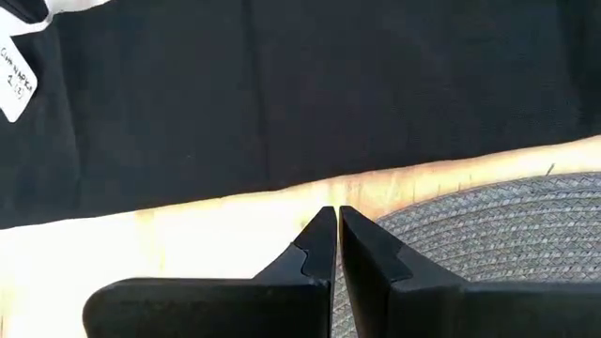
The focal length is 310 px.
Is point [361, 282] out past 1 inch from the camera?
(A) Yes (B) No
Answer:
(A) Yes
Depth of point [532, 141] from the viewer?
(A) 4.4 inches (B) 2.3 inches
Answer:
(A) 4.4 inches
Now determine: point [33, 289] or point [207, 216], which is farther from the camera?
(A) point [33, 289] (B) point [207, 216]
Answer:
(A) point [33, 289]
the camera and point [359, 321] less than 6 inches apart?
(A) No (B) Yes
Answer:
(B) Yes
